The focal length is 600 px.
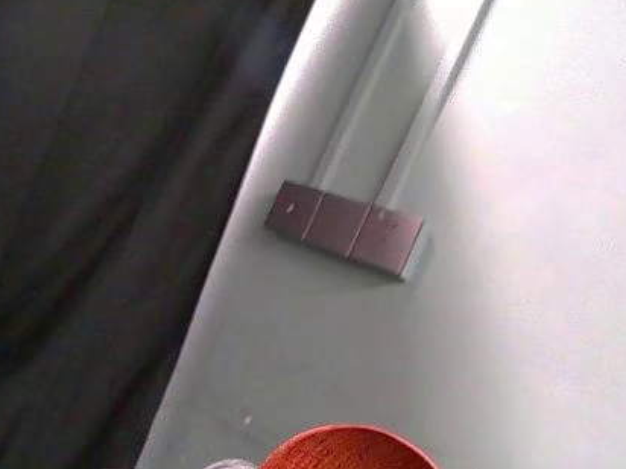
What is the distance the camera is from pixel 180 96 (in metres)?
0.93

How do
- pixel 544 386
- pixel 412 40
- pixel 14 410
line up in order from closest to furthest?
pixel 544 386, pixel 14 410, pixel 412 40

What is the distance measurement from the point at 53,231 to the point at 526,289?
646 mm

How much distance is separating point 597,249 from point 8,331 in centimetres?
79.3

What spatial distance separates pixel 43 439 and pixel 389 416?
1.730 ft

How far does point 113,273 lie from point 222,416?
28.2 centimetres

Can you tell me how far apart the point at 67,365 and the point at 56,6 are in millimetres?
502

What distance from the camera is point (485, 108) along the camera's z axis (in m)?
0.89

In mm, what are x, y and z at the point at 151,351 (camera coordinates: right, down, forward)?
(-266, 193, 967)

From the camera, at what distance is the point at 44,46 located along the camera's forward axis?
773 millimetres

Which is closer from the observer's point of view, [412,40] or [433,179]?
[433,179]

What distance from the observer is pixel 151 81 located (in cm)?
88.6

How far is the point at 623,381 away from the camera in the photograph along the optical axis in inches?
26.85

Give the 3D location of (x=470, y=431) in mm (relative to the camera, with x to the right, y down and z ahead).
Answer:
(200, 251, 747)

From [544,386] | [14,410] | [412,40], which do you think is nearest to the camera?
[544,386]

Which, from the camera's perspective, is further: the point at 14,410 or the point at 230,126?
the point at 230,126

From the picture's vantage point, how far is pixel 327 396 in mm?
857

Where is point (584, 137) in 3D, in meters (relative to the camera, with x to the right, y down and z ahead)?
(0.357, -0.127, 0.803)

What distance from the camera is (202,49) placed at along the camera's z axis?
935mm

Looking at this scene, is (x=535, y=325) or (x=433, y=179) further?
(x=433, y=179)

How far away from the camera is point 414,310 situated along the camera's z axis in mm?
834

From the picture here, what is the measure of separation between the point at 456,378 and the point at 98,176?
57.3 cm

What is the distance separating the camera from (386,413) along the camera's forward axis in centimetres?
80.7
